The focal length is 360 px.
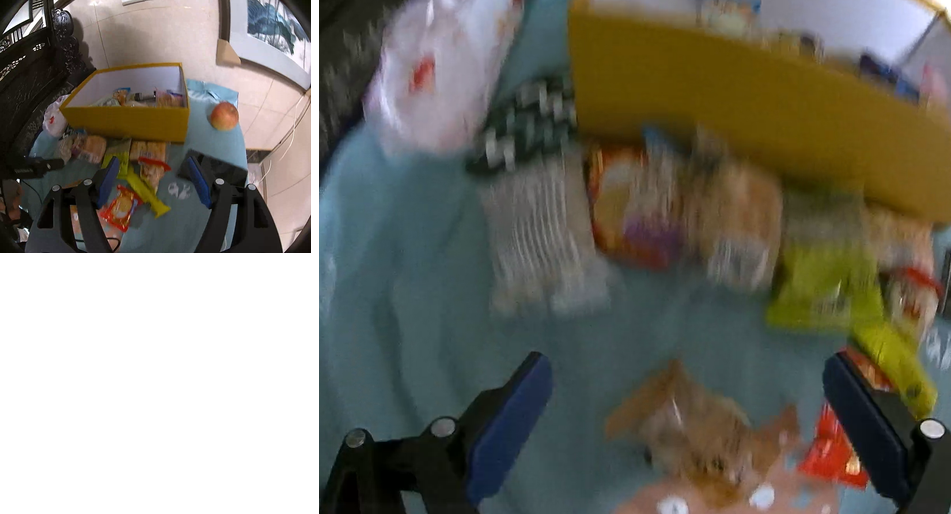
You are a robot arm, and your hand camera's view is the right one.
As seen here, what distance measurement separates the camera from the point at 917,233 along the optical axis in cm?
21.0

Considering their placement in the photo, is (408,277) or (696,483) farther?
(408,277)

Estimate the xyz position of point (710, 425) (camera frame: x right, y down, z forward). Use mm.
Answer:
(40, 95, 180)

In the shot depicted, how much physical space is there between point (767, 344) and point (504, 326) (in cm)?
16.6

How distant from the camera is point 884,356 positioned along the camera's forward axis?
194 millimetres

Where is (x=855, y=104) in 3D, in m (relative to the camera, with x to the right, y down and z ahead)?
(0.110, -0.080, 0.144)

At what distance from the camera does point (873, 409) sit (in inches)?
2.67

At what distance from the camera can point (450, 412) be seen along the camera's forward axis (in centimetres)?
19.0

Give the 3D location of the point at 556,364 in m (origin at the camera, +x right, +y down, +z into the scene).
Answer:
(-0.048, 0.064, 0.204)

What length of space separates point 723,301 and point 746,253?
2.06 inches

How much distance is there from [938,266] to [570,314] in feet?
1.020

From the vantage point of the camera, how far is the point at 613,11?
5.25 inches

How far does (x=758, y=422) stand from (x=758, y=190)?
143 mm

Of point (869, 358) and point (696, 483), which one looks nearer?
point (696, 483)

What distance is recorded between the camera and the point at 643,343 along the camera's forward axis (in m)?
0.210

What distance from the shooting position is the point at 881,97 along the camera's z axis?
133 mm

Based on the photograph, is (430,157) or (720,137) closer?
(720,137)

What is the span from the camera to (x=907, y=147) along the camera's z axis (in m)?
0.157

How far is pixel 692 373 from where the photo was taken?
205mm

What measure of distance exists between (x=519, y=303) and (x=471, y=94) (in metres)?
0.162

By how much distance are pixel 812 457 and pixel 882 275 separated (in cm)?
13.4
